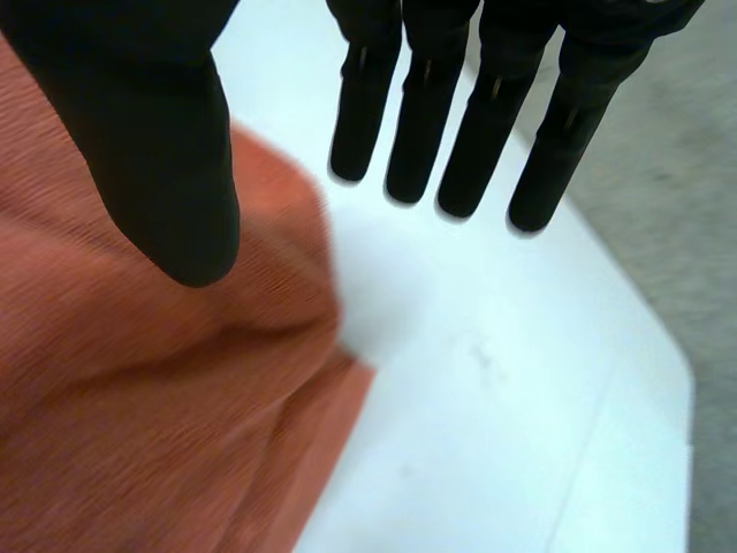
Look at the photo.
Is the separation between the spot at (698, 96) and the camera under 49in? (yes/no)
Yes
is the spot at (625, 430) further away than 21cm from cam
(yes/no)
Yes
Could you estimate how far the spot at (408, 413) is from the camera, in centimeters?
About 26.7cm
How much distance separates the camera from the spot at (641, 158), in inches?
About 22.1in
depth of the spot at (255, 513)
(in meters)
About 0.190m
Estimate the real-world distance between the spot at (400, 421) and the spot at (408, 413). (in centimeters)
About 0.9cm
